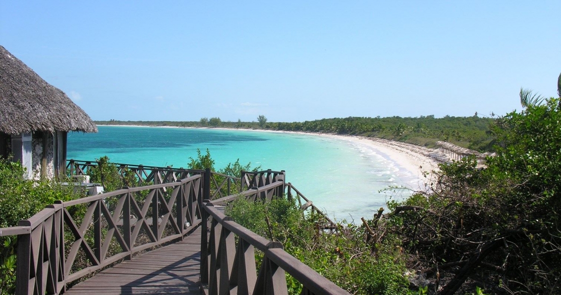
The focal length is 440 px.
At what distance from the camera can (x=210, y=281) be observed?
4.26m

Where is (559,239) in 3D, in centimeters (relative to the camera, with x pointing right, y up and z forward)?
(334, -109, 523)

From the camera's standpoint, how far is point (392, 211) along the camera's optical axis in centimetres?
823

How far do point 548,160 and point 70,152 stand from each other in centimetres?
6952

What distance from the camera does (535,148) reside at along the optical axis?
238 inches

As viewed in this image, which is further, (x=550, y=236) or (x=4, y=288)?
(x=550, y=236)

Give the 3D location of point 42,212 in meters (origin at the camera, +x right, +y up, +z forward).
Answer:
(-2.31, -0.63, 4.24)

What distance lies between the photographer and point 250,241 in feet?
9.46

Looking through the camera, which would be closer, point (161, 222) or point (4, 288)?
point (4, 288)

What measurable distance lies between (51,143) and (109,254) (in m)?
7.60

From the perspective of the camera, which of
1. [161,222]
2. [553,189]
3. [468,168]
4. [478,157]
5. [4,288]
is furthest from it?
[478,157]

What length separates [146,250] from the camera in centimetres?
725

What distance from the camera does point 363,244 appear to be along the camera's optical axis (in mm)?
6352

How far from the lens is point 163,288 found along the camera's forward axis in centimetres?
507

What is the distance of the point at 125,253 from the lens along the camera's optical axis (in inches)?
240

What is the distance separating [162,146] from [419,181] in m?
58.7

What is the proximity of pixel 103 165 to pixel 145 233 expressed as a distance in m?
6.05

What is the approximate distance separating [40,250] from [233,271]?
6.79 feet

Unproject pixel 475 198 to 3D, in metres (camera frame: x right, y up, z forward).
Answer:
(2.92, -0.77, 6.56)

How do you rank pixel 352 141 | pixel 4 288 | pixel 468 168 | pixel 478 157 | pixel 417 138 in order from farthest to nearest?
pixel 352 141 → pixel 417 138 → pixel 478 157 → pixel 468 168 → pixel 4 288

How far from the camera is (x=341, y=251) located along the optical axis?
5.99m

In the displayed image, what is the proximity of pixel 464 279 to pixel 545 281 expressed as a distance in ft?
3.49

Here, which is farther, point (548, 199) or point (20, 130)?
point (20, 130)
